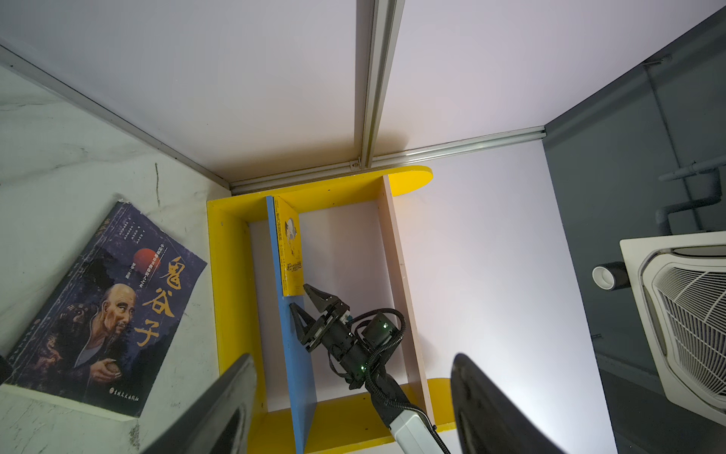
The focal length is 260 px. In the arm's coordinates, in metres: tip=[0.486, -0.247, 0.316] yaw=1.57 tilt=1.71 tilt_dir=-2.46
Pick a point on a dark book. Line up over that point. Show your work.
Dark book: pixel (89, 352)
Spot straight below the gripper: left of the picture
Offset right in the picture ≈ -0.029 m, ignoring height (the point only appears right of the landing spot because of the viewpoint)
Offset up in the picture ≈ 0.187 m
Picture right, in the arm's axes = (cos(yaw), sin(yaw)) = (cos(1.57), sin(1.57)) = (0.001, 1.000)
Picture up, in the arm's axes = (-sin(yaw), cos(yaw)) = (-1.000, 0.001)
Move = offset right · picture right + offset up · picture up = -0.029 · (0.001, 1.000) + 0.187 · (-1.000, 0.001) = (-0.187, -0.029) m
Target = tip + move = (0.486, -0.247) + (-0.187, -0.029) = (0.299, -0.276) m
Distance to move = √((-0.187)² + (-0.029)²) = 0.189 m
Lined up before moving (within 0.02 m)? 0.189 ≥ 0.02, so no
